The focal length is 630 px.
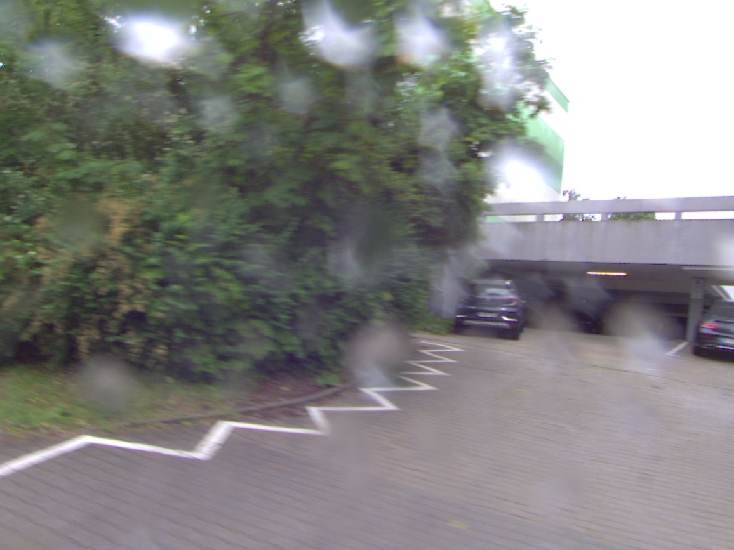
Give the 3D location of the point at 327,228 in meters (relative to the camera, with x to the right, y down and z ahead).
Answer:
(-0.45, -0.50, 7.08)

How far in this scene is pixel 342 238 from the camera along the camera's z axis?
8481 mm

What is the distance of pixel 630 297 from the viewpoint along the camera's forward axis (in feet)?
119

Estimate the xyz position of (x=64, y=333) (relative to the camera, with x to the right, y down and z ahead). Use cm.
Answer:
(-315, 58, 627)

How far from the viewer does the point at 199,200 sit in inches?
261

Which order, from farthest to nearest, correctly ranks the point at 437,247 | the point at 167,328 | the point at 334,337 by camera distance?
the point at 437,247 > the point at 334,337 > the point at 167,328

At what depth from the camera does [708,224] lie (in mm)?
18942

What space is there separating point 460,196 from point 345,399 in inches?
194

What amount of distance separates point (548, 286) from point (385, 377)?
24068 mm

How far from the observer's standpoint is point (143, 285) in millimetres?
6108

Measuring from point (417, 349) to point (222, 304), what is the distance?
6583 millimetres

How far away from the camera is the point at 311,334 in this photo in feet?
28.2

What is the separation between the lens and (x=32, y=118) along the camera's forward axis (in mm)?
7697

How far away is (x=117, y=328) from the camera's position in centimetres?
609

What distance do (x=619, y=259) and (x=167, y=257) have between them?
1693 cm

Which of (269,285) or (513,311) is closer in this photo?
(269,285)

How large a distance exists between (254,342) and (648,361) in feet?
38.2

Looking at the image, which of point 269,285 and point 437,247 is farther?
point 437,247

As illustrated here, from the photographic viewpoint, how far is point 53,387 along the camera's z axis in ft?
20.4

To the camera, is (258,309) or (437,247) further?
(437,247)

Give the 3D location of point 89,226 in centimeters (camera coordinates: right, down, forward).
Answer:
(-278, -47, 612)

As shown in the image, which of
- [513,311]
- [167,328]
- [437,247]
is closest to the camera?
[167,328]

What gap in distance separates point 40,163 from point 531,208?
17.1m
